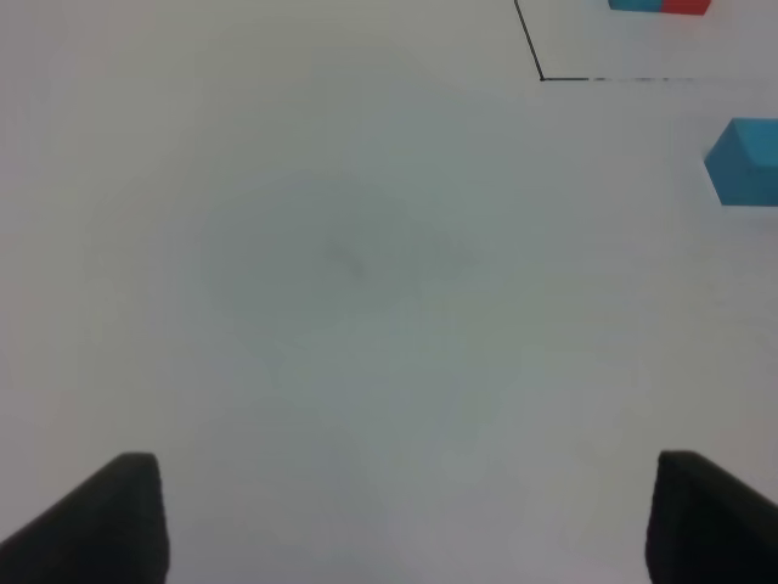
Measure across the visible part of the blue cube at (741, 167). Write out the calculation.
Actual span ≈ 5.3 cm
Opposite edges: (741, 118), (741, 205)
Apparent span = 205 - 118 = 87 px
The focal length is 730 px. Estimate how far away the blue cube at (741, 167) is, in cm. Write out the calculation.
Depth = focal length * actual span / apparent span = 730 * 5.3 / 87 = 44.5 cm
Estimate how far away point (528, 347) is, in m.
0.393
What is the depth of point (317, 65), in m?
0.513
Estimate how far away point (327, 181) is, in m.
0.450
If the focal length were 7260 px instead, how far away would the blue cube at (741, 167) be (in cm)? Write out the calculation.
Depth = focal length * actual span / apparent span = 7260 * 5.3 / 87 = 442.3 cm
